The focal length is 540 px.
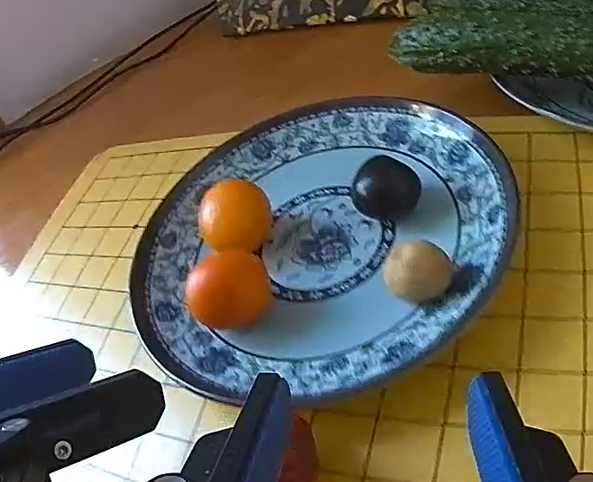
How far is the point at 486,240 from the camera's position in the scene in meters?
0.198

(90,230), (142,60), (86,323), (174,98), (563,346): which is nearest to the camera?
(563,346)

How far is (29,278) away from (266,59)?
24.2 cm

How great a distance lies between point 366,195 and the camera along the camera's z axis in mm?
223

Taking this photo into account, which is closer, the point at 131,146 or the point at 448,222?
the point at 448,222

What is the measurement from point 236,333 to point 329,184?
0.089 metres

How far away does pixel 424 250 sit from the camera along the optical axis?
186 mm

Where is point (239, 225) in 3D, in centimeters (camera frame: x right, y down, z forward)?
(-2.5, -0.7, 22.8)

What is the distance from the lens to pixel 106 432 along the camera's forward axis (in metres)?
0.132

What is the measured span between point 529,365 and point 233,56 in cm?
35.8

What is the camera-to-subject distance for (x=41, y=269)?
1.017ft

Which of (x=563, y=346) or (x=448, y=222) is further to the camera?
(x=448, y=222)

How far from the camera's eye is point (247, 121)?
350 mm

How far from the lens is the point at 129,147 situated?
1.226 ft

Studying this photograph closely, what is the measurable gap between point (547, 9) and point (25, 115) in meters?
0.536

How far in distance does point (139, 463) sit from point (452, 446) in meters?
0.122

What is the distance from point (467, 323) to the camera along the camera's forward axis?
0.548 feet

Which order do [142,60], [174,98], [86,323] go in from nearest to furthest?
[86,323] → [174,98] → [142,60]

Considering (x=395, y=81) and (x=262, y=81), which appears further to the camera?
(x=262, y=81)

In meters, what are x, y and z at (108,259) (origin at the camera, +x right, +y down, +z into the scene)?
(-0.108, 0.010, 0.291)

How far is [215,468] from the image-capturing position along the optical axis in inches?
3.39

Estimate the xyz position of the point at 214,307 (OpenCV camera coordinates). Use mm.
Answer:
(-32, 26, 205)

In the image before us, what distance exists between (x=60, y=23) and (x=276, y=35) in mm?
254
